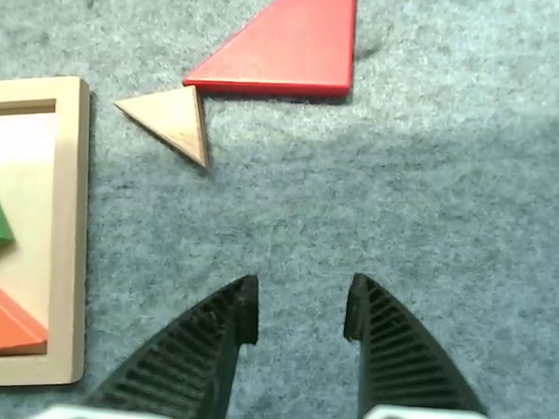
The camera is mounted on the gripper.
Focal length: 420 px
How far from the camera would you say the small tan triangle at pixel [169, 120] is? 0.169 meters
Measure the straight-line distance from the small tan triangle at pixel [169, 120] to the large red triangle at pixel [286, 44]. 0.056 meters
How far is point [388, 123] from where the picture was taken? 0.173 meters
